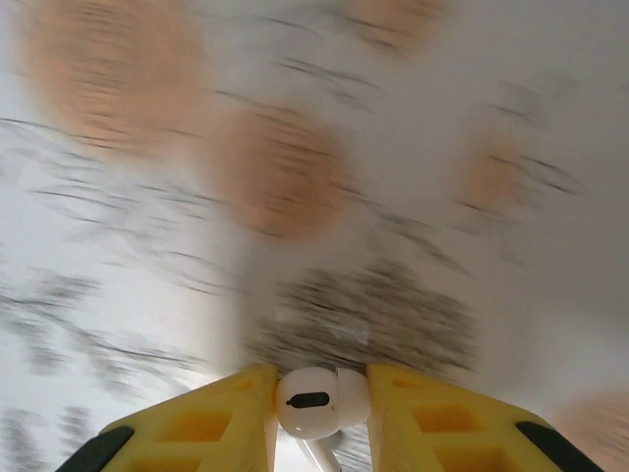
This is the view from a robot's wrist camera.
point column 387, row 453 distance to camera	2.7 inches
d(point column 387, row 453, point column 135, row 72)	3.5 inches
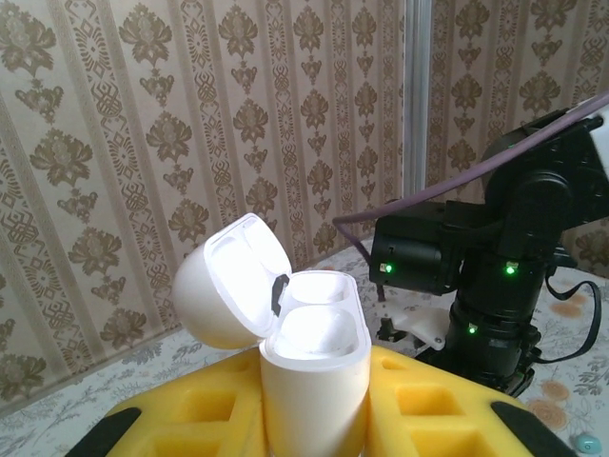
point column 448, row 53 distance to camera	30.5 inches
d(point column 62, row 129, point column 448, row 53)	28.5 inches
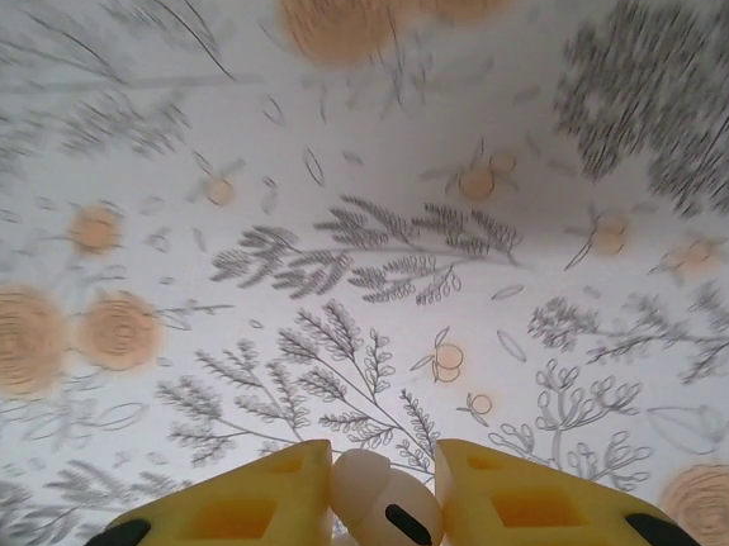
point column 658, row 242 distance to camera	6.4 inches
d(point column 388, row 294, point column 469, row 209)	1.6 inches
